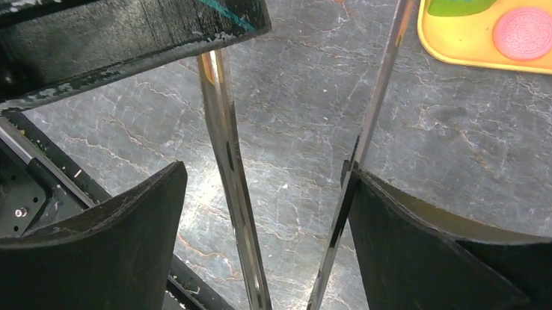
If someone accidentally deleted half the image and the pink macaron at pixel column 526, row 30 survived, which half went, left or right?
left
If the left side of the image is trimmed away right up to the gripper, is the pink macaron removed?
no
